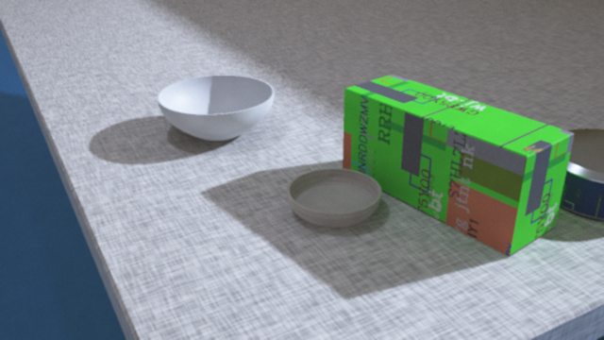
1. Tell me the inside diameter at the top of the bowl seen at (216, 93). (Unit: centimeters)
9.7 cm
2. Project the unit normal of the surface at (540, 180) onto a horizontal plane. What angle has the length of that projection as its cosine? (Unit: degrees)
0 degrees
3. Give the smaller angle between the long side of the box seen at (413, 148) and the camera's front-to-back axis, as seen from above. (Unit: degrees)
39 degrees
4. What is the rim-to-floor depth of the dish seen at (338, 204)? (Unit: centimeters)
1.1 cm
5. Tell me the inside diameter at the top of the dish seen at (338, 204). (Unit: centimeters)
6.1 cm
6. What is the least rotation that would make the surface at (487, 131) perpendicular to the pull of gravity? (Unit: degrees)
0 degrees
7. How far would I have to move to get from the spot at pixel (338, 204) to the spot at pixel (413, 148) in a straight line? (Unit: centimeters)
6.4 cm
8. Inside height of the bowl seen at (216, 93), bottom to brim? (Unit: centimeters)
3.3 cm
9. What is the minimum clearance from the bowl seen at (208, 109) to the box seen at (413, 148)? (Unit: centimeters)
8.3 cm
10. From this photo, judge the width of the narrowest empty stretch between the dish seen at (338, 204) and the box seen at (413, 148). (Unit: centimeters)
0.9 cm
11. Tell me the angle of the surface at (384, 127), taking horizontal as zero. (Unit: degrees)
90 degrees
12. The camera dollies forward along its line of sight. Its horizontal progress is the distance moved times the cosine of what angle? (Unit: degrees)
27 degrees
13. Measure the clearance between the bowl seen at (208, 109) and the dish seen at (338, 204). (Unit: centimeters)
8.5 cm
